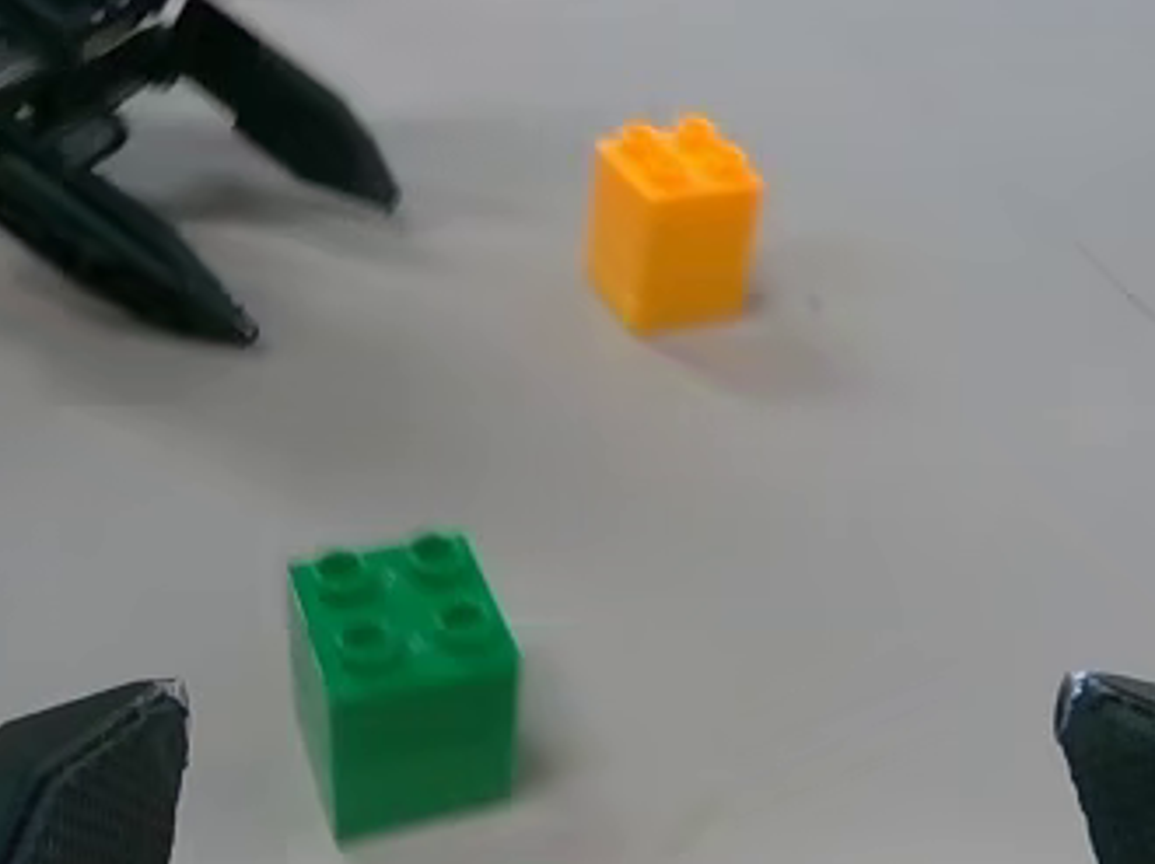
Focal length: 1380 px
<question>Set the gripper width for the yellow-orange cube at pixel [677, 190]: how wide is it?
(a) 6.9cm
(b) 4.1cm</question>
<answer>(b) 4.1cm</answer>
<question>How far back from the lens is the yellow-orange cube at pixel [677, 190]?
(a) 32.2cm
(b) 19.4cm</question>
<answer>(a) 32.2cm</answer>
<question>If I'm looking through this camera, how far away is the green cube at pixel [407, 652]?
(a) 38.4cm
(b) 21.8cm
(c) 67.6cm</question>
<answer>(b) 21.8cm</answer>
